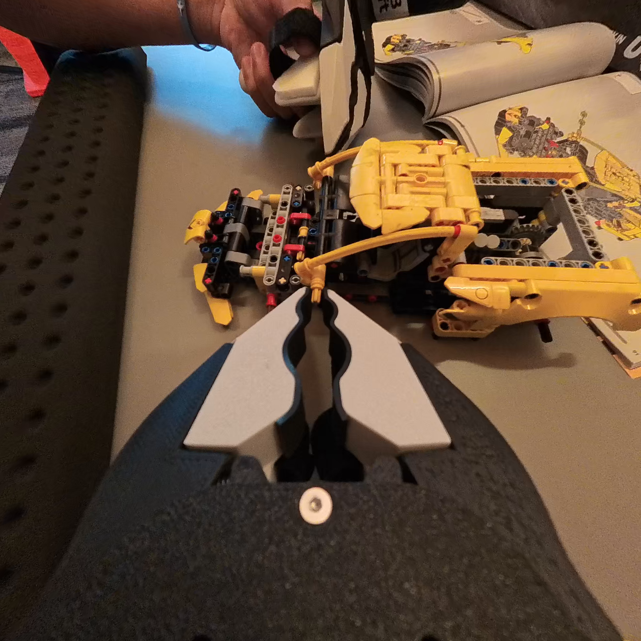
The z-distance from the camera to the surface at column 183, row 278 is 20 centimetres.
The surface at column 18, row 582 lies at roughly 11 centimetres from the camera.
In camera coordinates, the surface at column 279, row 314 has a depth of 11 centimetres.
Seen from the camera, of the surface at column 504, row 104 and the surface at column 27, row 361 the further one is the surface at column 504, row 104.
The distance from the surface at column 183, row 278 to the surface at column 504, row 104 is 32 centimetres.
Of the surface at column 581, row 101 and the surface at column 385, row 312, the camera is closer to the surface at column 385, row 312.
